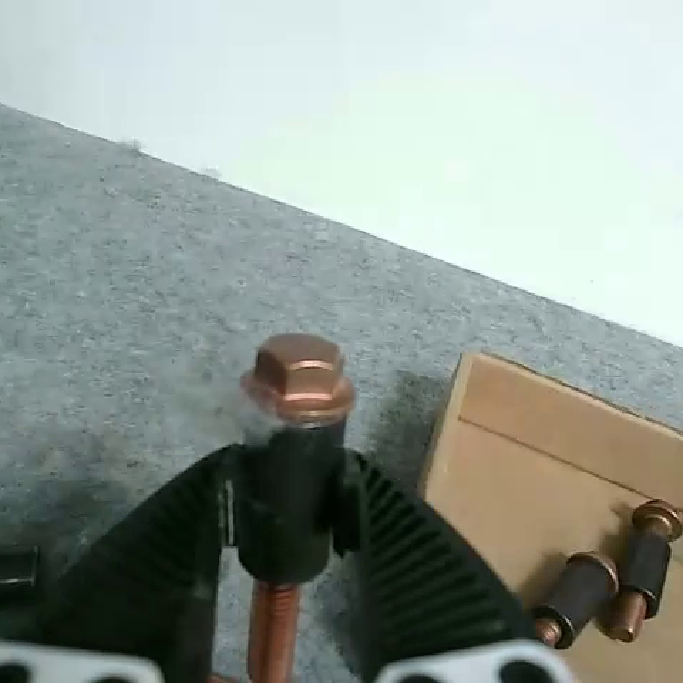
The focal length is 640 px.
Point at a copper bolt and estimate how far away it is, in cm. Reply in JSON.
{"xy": [299, 376], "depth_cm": 11.2}
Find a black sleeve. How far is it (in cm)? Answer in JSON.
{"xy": [293, 498], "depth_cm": 11.8}
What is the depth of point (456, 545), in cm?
9.7
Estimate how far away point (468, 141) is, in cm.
41.1
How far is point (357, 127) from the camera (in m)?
0.422
